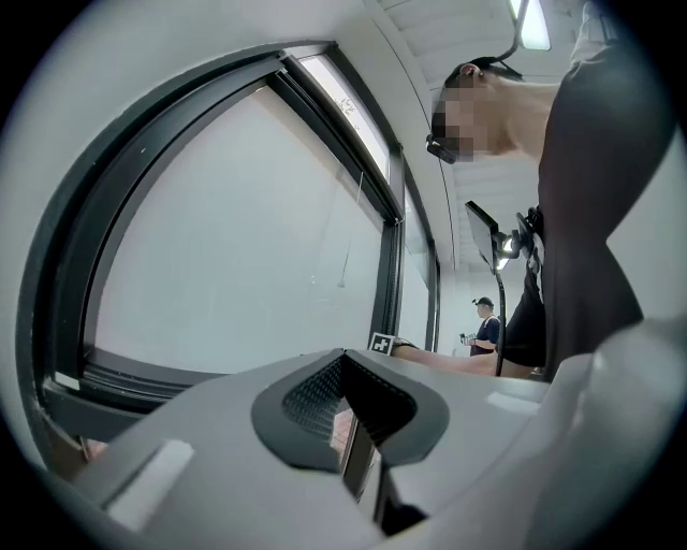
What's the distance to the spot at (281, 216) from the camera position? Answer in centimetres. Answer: Roughly 36.5 cm from the viewpoint.
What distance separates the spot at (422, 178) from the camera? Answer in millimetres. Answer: Approximately 1346 mm.
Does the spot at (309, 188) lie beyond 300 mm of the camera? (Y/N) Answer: Y.
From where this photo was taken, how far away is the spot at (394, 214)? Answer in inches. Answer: 30.4 in, roughly.
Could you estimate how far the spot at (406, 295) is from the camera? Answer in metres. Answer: It's 1.149 m away.
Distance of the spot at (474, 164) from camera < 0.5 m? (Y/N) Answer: N.
